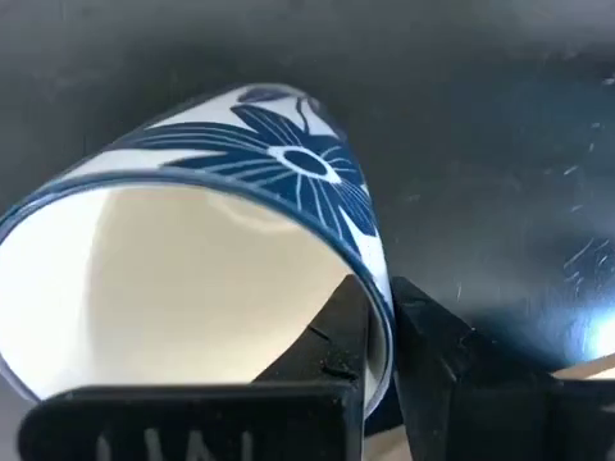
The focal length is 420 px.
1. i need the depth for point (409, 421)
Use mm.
82 mm
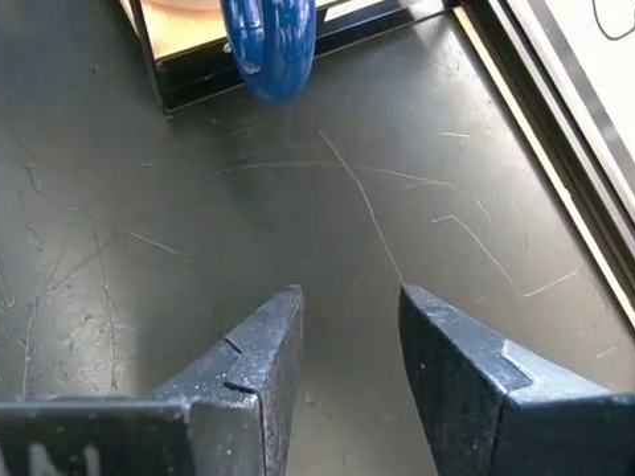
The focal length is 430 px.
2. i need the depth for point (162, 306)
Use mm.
202 mm
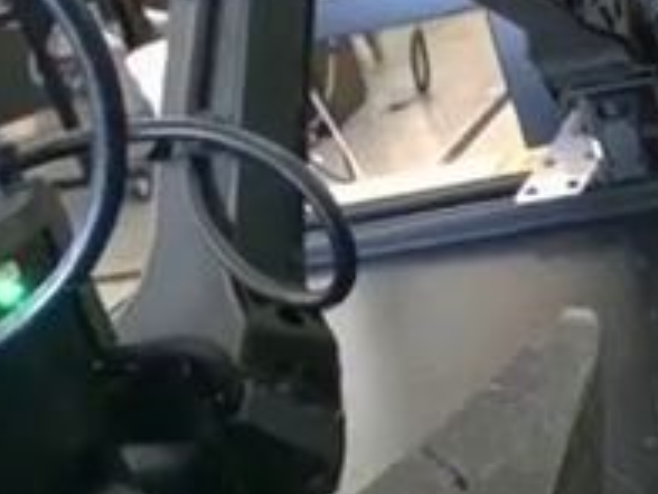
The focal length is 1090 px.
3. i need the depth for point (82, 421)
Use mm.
301 mm
